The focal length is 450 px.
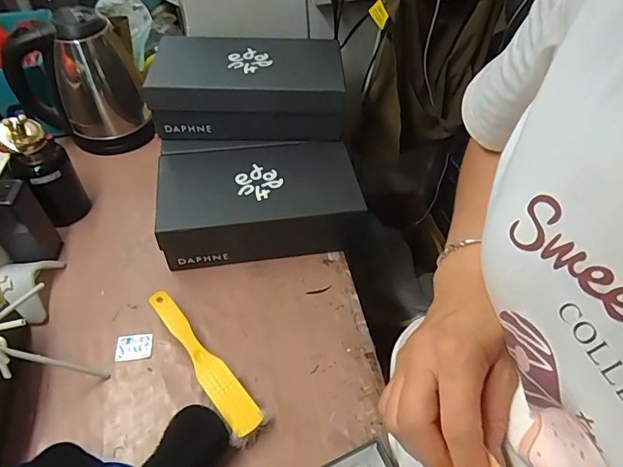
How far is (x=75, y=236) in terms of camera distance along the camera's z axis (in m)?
0.700

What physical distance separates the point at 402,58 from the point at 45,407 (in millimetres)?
762

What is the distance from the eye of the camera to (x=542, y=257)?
0.730 feet

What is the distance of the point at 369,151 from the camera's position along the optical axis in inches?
37.95

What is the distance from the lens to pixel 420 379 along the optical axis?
258 mm

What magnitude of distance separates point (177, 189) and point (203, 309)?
0.582 ft

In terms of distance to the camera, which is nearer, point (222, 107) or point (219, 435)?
point (219, 435)

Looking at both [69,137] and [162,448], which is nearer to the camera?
[162,448]

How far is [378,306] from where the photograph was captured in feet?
3.884

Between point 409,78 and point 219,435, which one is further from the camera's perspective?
point 409,78

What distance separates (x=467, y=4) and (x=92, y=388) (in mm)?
861

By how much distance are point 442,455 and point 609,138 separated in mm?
183

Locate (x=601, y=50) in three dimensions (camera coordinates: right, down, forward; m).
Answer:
(0.137, -0.086, 0.212)

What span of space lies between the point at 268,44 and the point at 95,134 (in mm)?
346

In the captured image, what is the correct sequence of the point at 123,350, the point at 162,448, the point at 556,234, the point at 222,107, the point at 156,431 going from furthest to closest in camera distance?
the point at 222,107
the point at 123,350
the point at 156,431
the point at 162,448
the point at 556,234

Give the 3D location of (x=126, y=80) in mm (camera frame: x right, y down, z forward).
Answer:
(-334, -276, 810)

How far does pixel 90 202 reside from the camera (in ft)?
2.417

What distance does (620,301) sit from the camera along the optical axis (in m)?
0.193

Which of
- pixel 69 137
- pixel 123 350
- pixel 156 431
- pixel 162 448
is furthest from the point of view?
pixel 69 137

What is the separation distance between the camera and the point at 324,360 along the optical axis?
593 millimetres

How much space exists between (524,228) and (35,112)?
82.7cm

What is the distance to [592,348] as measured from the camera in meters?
0.200

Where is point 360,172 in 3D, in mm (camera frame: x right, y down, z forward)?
(113, -139, 1025)
